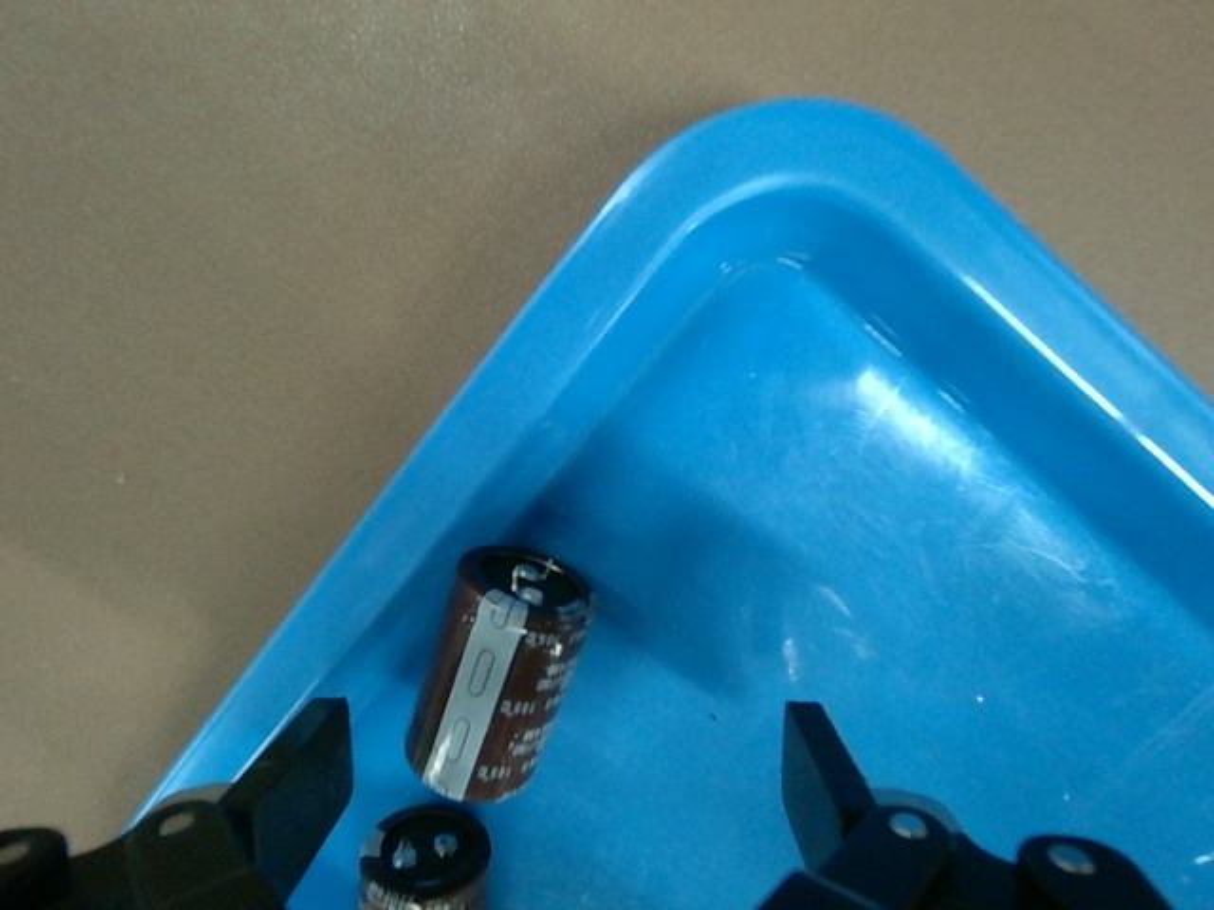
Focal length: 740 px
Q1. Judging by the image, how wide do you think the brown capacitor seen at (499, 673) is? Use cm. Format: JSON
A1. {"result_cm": 2.7}

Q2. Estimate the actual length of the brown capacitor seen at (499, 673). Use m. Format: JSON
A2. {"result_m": 0.053}

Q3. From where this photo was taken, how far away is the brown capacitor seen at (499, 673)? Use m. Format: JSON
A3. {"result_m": 0.141}

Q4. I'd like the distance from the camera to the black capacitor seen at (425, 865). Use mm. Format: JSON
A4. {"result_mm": 168}

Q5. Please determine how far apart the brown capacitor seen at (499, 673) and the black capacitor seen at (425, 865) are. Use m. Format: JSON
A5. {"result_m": 0.062}

